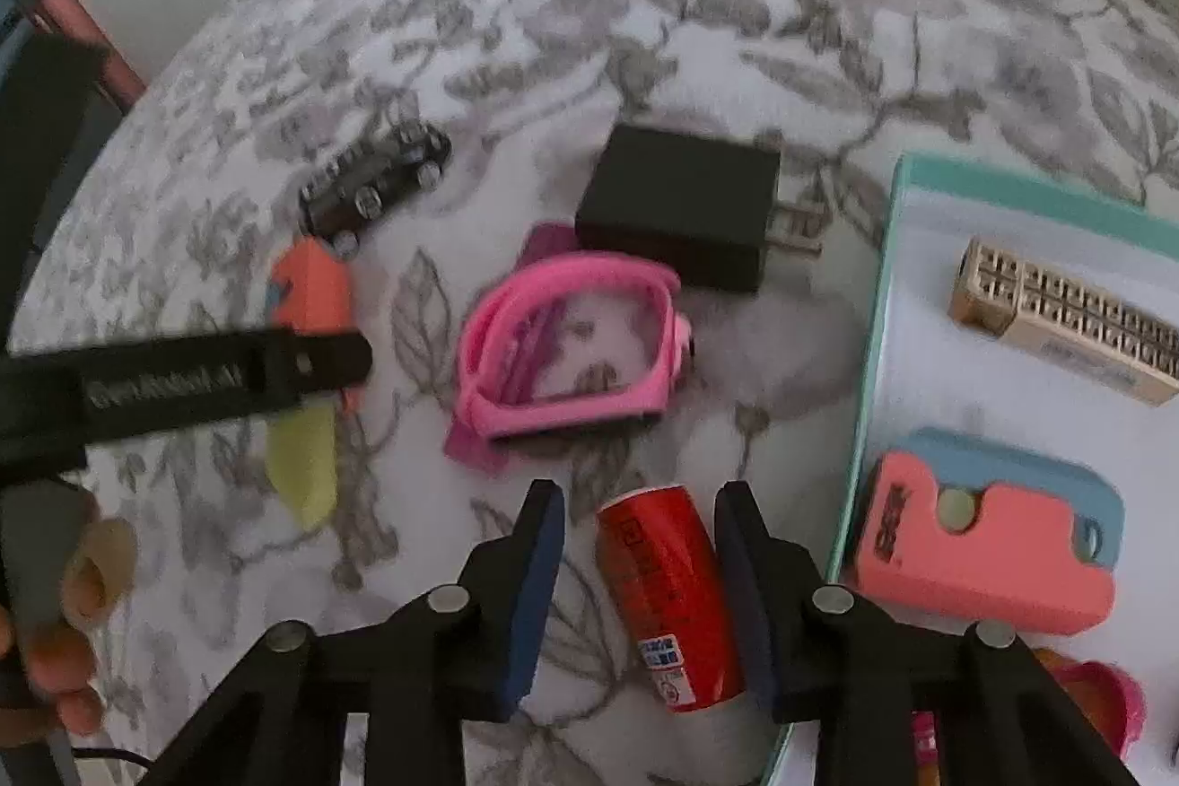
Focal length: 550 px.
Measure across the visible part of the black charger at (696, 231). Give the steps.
True span ~ 4.4 cm
Opposite edges: (686, 285), (716, 138)
Apparent span = sqrt((716 - 686)**2 + (285 - 138)**2) = 150 px
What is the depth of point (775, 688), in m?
0.062
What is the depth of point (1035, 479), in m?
0.100
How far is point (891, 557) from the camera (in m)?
0.101
